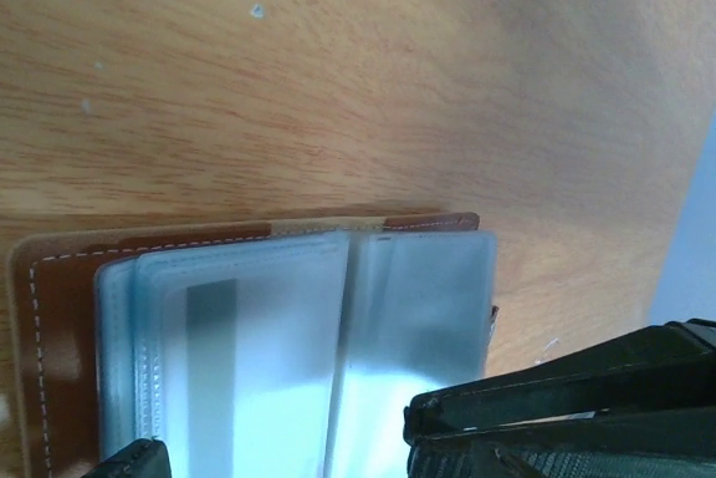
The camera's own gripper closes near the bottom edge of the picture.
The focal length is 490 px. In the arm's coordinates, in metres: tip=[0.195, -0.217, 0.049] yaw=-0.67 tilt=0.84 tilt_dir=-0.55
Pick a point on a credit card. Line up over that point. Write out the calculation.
Credit card: pixel (214, 374)
Spot straight below the gripper: (223, 407)
Error right in the image ≈ -0.002 m
Error up in the image ≈ 0.010 m
Image right, in the arm's axes = (cos(yaw), sin(yaw)) = (cos(-0.67), sin(-0.67)) = (0.784, -0.621)
Image up, in the arm's axes = (-sin(yaw), cos(yaw)) = (0.621, 0.784)
Move = error right * image right + error up * image up = -0.002 * (0.784, -0.621) + 0.010 * (0.621, 0.784) = (0.005, 0.009) m
New position = tip + move = (0.195, -0.217) + (0.005, 0.009) = (0.200, -0.208) m
Length of the move = sqrt(0.005^2 + 0.009^2) = 0.010 m
Already lined up (within 0.02 m)? 0.010 < 0.02, so yes
